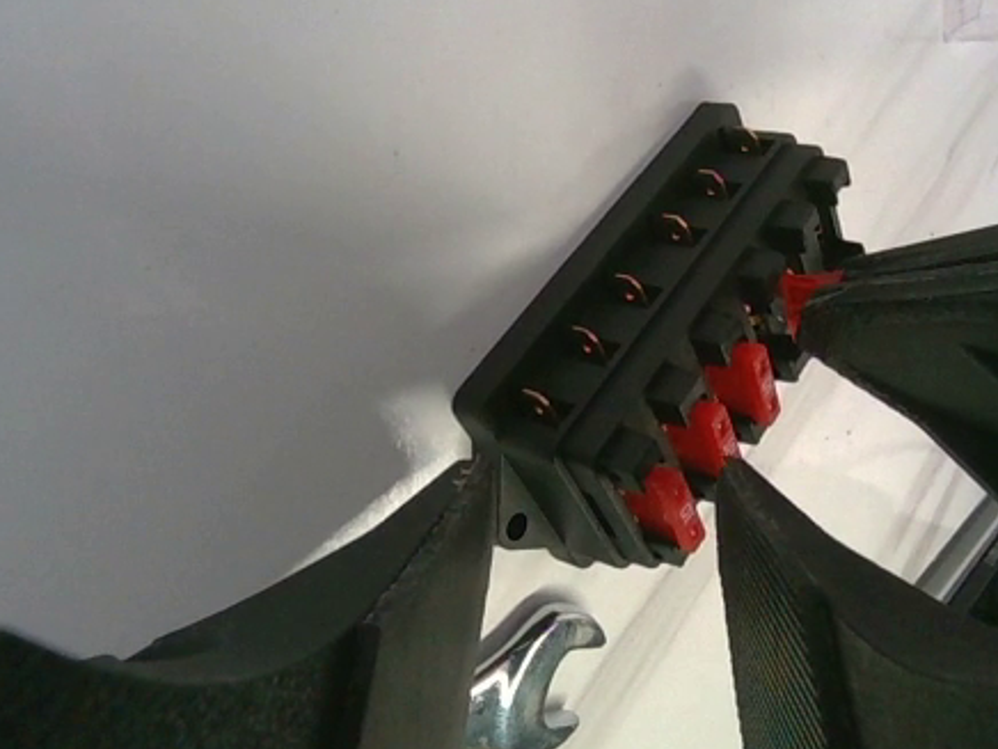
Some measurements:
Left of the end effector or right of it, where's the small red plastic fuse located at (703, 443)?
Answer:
Right
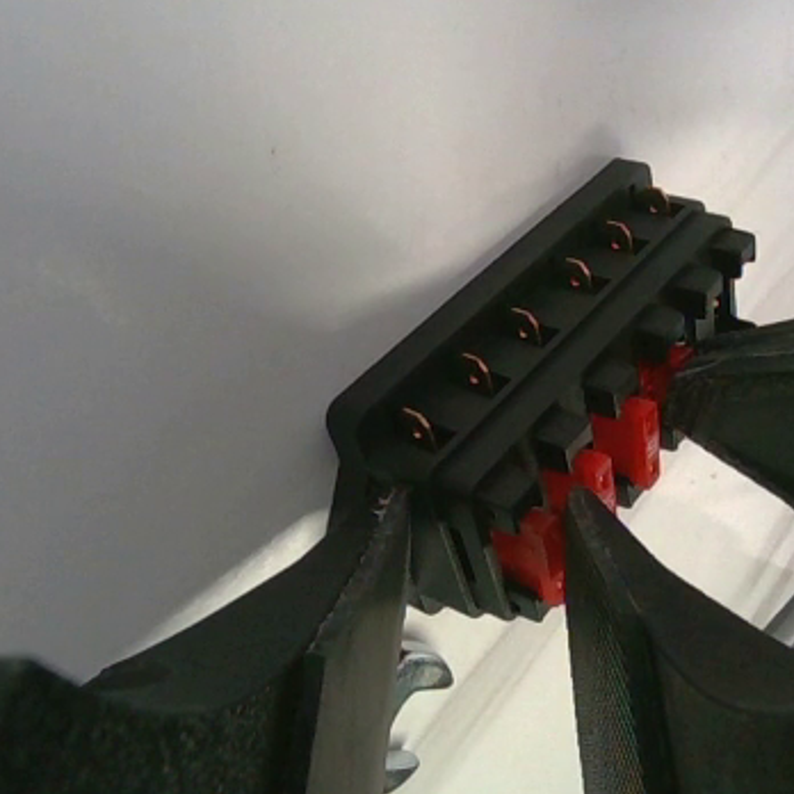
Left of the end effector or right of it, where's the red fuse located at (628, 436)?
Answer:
Right
